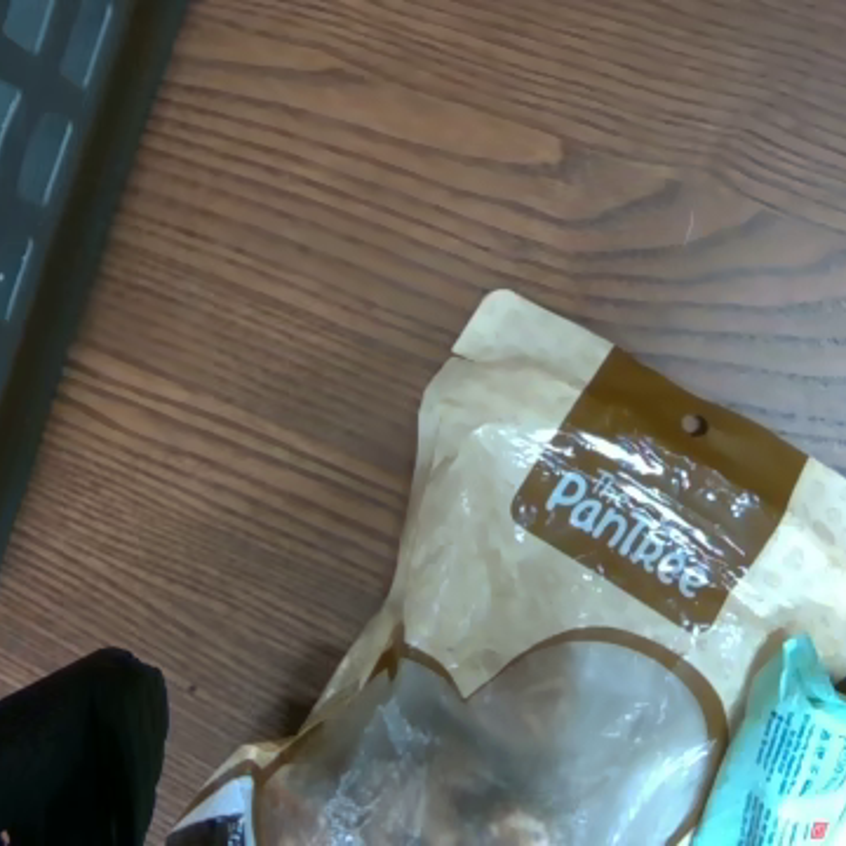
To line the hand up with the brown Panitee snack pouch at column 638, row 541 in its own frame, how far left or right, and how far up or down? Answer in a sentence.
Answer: It's 1.4 inches right and 2.3 inches down in the gripper's frame.
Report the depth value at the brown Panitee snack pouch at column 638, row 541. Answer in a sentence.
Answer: I'd say 8.8 inches.
